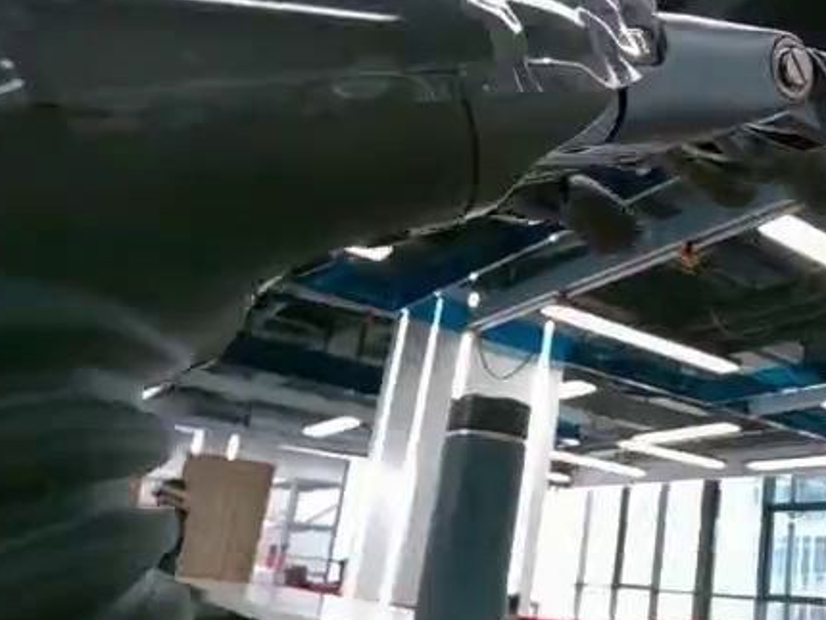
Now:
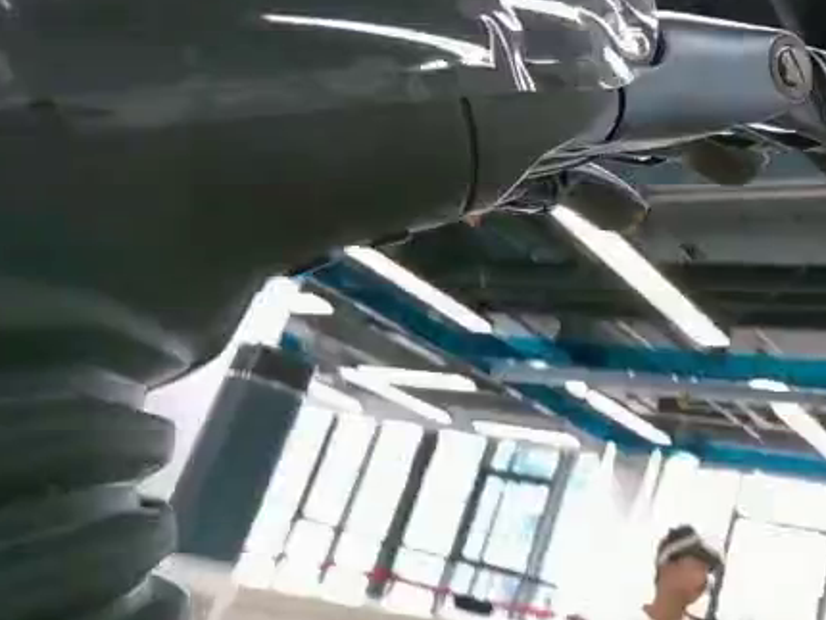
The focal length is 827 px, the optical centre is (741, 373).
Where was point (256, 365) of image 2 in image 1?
[469, 421]
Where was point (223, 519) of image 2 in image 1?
[477, 590]
